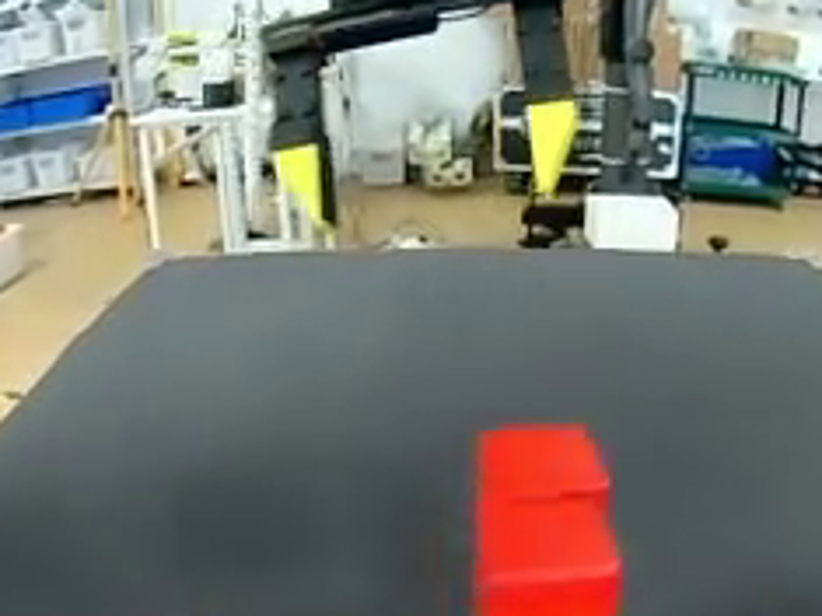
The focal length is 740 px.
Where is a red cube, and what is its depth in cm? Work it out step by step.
Position in the image: (547, 565)
Opposite edges: (477, 579), (620, 579)
Span in the image = 620 − 477 = 143 px
Actual span ≈ 3.2 cm
Distance from the camera = focal length × actual span / span in the image = 740 × 3.2 / 143 = 16.6 cm
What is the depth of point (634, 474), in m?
0.396
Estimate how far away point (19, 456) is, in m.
0.385
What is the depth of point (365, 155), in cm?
395.6
